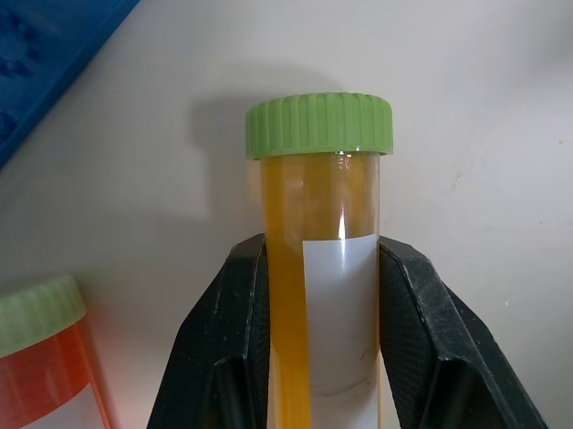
A straight line from the yellow tube seen at 323,270 to the surface at 49,359 would be 79 mm long.
From the viewpoint of this photo, the yellow tube seen at 323,270 is 83 mm away.
Of the surface at 242,309 and the surface at 49,359, the one sitting further away is the surface at 49,359.
